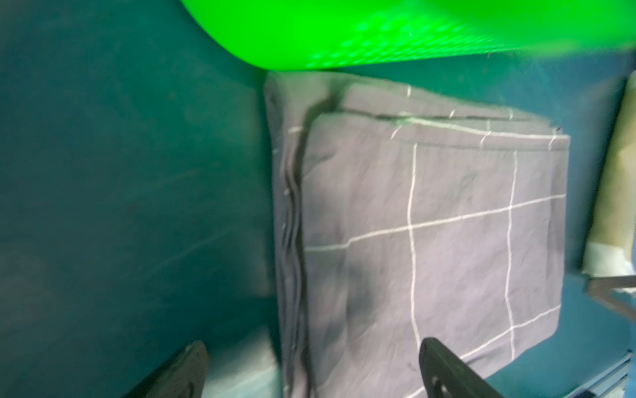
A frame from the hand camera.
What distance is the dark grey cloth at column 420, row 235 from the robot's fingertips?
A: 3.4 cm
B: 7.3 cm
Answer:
B
